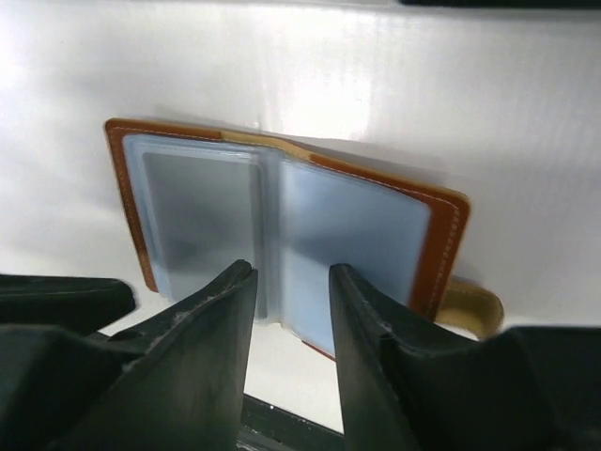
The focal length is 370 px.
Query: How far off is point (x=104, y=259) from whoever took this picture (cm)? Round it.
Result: ~25 centimetres
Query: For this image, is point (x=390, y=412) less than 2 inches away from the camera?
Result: Nope
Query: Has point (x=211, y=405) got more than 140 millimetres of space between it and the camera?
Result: Nope
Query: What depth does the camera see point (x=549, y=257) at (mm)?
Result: ~127 millimetres
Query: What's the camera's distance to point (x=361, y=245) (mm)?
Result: ~141 millimetres
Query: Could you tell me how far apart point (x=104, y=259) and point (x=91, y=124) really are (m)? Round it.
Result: ~0.10 metres
